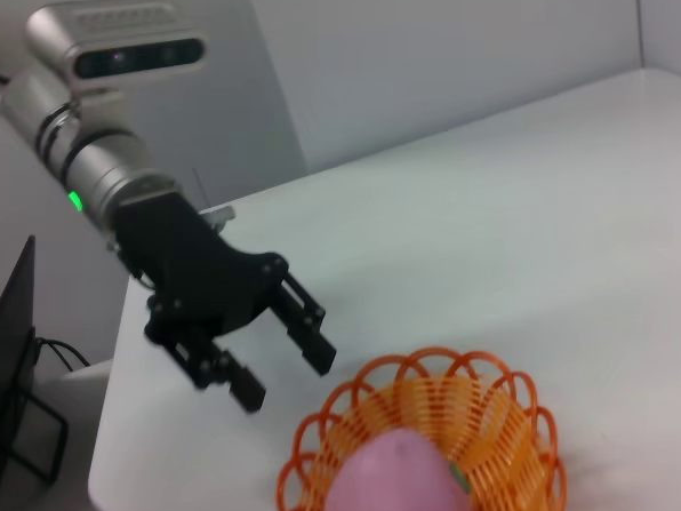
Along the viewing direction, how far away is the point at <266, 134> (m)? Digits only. 1.04
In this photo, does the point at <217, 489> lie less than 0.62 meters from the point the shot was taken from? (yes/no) yes
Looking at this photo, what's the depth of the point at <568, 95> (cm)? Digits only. 76
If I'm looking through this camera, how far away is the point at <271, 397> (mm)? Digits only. 444
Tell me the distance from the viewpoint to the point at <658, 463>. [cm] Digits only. 32
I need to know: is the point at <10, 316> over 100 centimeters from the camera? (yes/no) no
